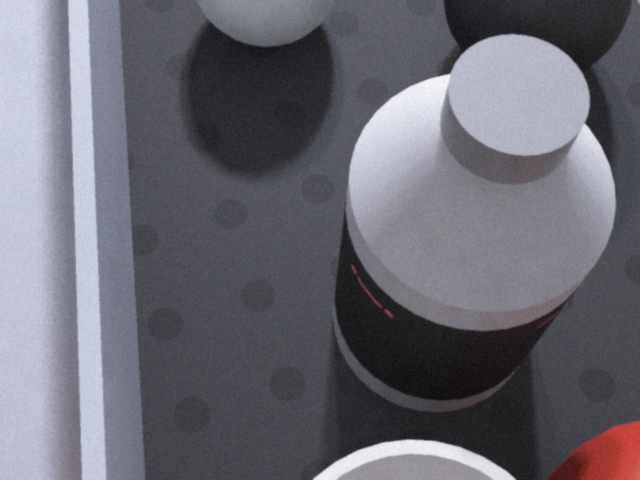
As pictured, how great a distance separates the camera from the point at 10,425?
31.2 cm

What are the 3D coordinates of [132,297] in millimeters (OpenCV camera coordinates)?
(-63, 19, 327)

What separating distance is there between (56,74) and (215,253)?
0.311 ft

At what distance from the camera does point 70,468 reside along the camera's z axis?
0.31 meters

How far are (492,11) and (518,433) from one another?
141mm

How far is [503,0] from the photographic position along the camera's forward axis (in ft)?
1.06

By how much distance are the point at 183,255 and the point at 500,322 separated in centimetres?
13.8

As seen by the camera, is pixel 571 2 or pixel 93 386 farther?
pixel 571 2

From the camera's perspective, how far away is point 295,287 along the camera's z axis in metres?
0.34

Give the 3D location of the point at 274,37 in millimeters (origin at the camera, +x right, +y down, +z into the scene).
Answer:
(-16, -73, 351)

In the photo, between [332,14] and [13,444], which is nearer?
[13,444]

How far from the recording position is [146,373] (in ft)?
1.06

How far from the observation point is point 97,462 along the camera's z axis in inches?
9.34

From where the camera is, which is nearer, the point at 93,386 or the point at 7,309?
the point at 93,386

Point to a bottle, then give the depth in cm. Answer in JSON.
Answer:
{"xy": [469, 224], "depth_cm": 22.1}

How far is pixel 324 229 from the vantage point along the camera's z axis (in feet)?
1.14

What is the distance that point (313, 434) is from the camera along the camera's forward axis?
0.32m

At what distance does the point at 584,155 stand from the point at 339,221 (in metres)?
0.13
